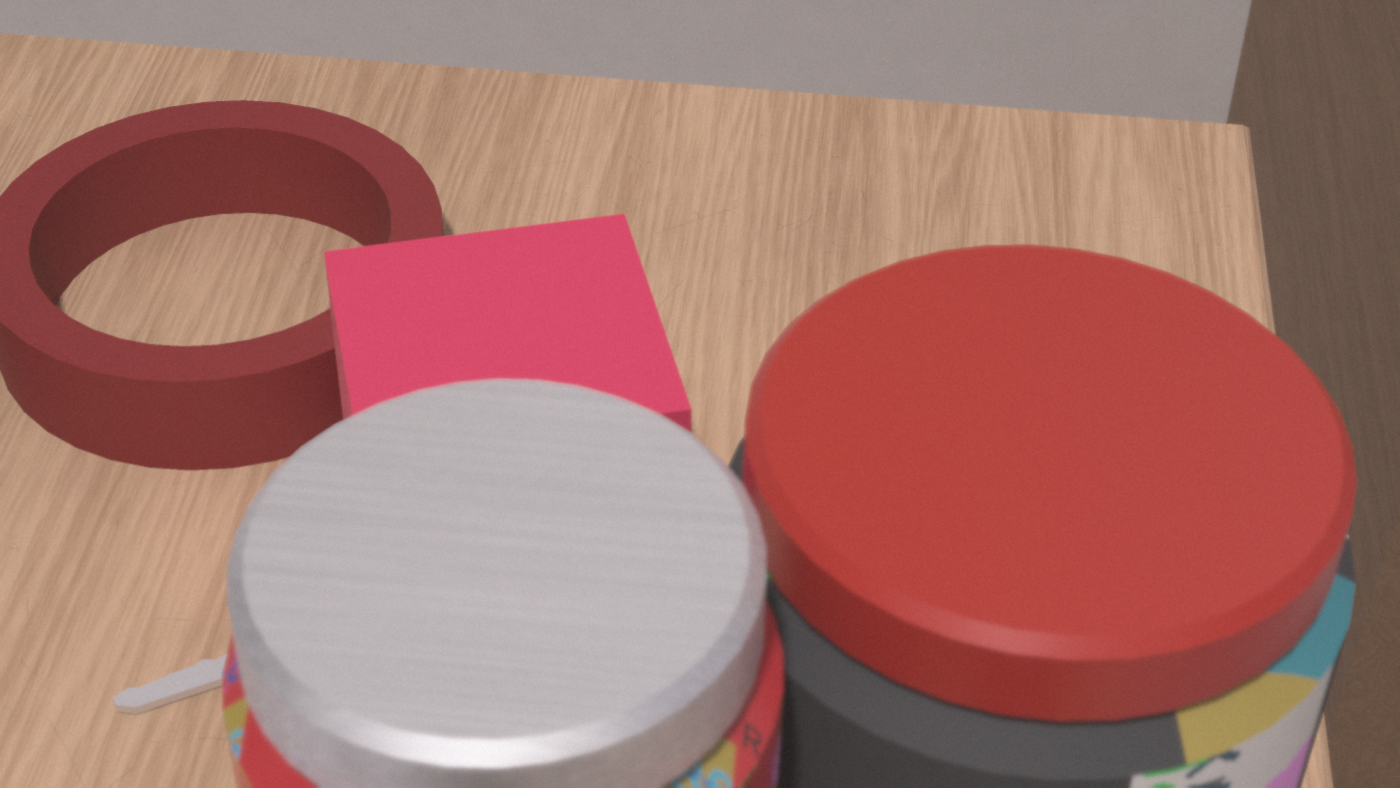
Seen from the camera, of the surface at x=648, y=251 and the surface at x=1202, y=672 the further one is the surface at x=648, y=251.
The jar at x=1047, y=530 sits 28.4 cm from the camera.
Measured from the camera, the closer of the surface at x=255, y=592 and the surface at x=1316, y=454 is the surface at x=255, y=592.
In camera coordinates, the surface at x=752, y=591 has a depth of 25.6 cm.
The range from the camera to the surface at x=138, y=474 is 46.6 cm.
